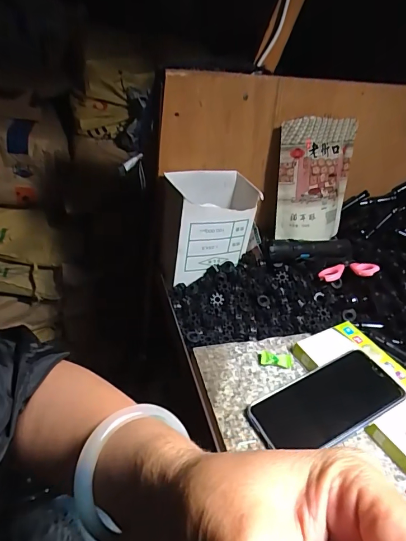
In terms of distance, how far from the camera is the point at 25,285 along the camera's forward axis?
1.100 metres

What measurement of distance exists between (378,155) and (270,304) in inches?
13.29

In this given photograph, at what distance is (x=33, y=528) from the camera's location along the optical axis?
41.7cm

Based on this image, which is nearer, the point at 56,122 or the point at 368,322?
the point at 368,322

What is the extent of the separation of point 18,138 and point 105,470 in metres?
0.876

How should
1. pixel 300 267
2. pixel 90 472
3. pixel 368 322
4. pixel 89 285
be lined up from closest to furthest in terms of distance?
pixel 90 472 < pixel 368 322 < pixel 300 267 < pixel 89 285

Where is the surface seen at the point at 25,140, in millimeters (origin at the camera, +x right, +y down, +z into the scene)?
(-409, -301, 885)

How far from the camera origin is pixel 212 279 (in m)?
0.574

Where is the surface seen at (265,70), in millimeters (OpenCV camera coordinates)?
(87, -281, 538)

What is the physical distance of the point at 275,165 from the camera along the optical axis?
2.005 feet

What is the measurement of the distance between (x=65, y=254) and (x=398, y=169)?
87.9cm

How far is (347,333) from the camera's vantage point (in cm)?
49.8

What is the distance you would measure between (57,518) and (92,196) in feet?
2.579

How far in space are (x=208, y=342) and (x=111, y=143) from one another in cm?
71.4

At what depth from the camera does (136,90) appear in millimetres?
927

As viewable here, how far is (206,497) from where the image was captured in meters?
0.129

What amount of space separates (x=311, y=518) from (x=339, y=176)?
1.899ft

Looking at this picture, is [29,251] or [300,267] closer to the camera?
[300,267]

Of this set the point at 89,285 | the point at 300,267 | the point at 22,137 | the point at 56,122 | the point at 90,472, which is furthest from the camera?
the point at 89,285

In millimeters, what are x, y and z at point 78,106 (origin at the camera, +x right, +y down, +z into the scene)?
(-318, -418, 978)

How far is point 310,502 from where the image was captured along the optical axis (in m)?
0.126

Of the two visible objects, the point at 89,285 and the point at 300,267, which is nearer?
the point at 300,267

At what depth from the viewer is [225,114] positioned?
54.5 cm
